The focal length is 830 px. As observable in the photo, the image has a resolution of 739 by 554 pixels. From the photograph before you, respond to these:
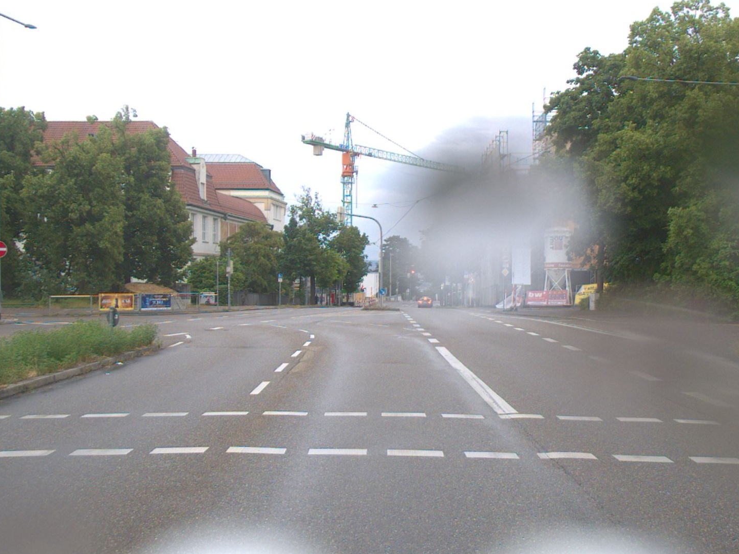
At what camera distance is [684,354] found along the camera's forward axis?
19100 mm

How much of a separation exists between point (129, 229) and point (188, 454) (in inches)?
2111

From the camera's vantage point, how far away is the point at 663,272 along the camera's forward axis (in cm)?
4178

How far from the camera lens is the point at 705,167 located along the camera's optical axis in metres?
36.2

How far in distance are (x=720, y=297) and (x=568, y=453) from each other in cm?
2859

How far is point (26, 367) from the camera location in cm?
1272

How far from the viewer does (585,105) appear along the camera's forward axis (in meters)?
43.9

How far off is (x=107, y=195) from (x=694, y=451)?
159ft

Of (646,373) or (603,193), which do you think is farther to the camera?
(603,193)

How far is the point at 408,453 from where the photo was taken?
295 inches

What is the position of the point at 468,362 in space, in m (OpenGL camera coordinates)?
(1.95, -1.61, -16.21)

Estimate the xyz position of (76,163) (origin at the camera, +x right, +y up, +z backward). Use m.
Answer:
(-17.45, 6.47, -50.11)

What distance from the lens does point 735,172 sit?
119 feet

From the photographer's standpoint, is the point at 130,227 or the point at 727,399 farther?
the point at 130,227

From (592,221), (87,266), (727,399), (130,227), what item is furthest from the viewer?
(130,227)

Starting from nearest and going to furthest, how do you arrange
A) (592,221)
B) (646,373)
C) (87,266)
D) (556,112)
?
(646,373) < (592,221) < (556,112) < (87,266)

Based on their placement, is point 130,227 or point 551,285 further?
point 551,285

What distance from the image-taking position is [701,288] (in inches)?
1328

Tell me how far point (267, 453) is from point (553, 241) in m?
65.3

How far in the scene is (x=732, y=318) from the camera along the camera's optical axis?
32797 mm

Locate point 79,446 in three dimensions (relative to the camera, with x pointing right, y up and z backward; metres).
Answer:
(-2.71, -1.51, -7.86)

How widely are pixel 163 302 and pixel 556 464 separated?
140 feet

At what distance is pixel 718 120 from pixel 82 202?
3546 cm
